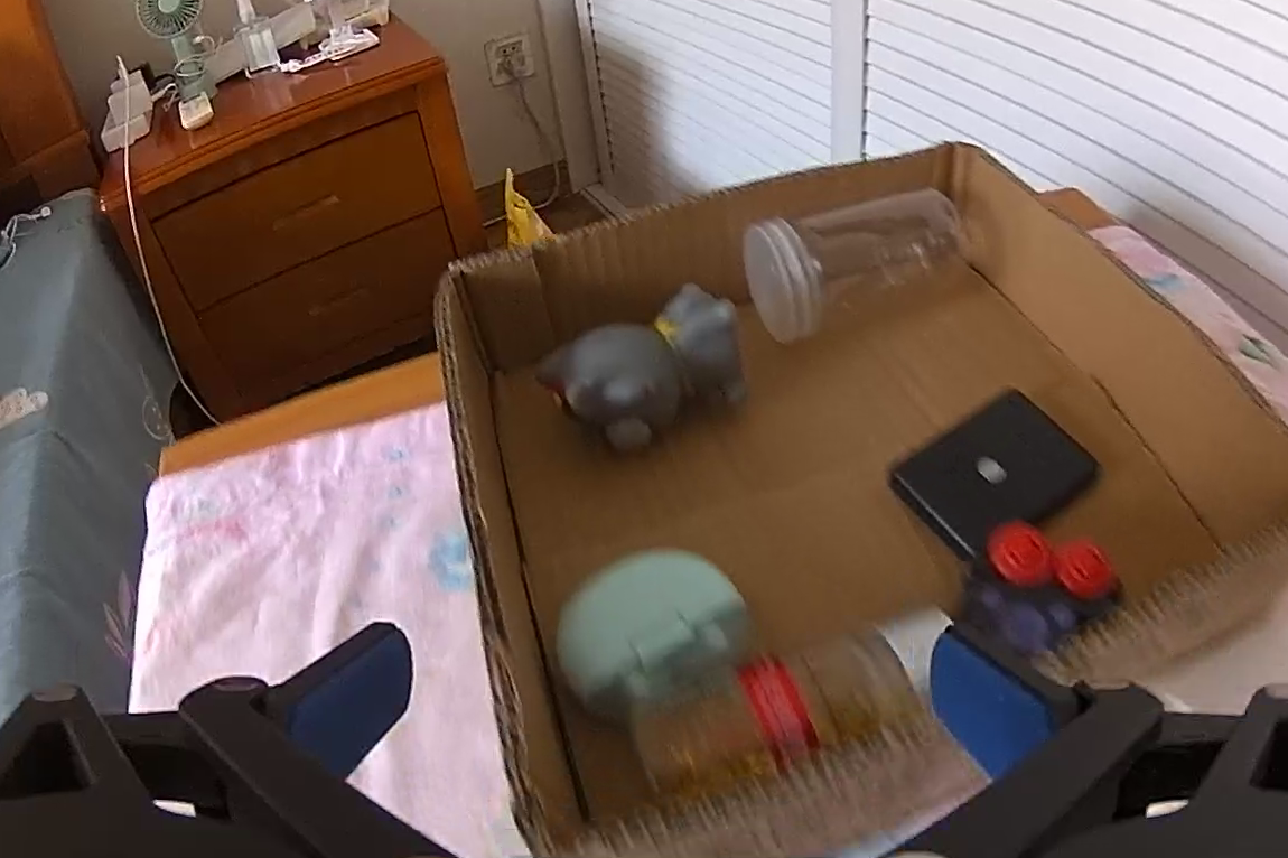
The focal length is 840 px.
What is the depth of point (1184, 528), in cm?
26.8
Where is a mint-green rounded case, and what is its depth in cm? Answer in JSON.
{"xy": [649, 625], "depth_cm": 24.3}
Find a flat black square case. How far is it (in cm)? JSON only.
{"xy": [996, 474], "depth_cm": 28.1}
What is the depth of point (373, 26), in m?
1.075
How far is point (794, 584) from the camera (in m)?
0.276
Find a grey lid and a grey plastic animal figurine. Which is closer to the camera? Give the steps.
Grey lid: pixel (784, 281), depth ≈ 33.9 cm
Grey plastic animal figurine: pixel (649, 373), depth ≈ 30.0 cm
Comparison: 30.0 < 33.9
Answer: grey plastic animal figurine
